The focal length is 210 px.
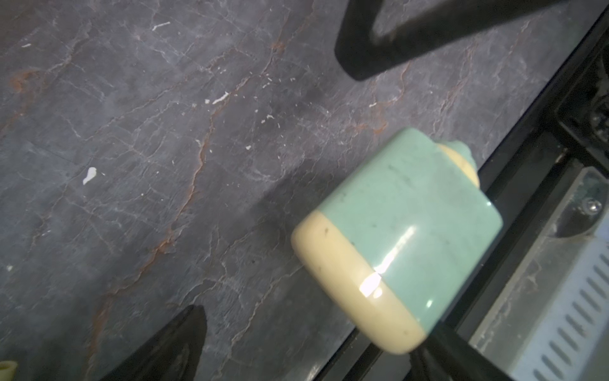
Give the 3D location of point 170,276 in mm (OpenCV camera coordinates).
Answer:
(-84, 50, 135)

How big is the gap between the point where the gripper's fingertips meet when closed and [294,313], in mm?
49

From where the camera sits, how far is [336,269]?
0.224 ft

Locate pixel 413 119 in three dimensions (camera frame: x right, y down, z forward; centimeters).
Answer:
(8.9, -5.5, 17.1)

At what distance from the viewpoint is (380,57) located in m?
0.073

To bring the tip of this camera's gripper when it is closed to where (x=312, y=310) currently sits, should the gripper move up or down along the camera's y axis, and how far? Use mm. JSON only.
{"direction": "down", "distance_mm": 22}

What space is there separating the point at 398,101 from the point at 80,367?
0.268 meters

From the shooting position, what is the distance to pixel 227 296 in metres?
0.136

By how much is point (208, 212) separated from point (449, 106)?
0.671ft

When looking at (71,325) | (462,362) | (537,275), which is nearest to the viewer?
(462,362)

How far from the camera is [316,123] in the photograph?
16.2cm

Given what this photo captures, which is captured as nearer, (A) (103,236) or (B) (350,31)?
(B) (350,31)

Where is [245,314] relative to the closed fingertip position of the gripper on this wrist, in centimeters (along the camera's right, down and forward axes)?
(-3.6, 2.2, 4.0)

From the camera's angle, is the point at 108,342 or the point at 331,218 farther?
the point at 108,342

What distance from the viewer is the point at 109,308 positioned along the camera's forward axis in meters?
0.128

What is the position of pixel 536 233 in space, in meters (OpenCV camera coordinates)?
(0.176, 0.029, 0.160)

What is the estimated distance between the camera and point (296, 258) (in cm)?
14.4

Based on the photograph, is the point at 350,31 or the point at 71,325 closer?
the point at 350,31

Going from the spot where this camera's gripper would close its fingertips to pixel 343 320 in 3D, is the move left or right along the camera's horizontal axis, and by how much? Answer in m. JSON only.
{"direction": "right", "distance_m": 0.027}

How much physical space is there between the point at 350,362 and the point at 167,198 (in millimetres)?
157

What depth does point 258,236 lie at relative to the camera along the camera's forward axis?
0.144m

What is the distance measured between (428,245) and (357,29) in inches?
2.80

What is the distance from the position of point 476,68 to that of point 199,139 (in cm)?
23.8

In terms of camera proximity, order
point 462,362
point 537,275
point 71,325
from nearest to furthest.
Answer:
point 462,362, point 71,325, point 537,275

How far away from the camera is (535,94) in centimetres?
18.6

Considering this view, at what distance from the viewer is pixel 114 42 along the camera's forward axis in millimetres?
158

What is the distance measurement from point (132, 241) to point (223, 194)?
2.44 inches
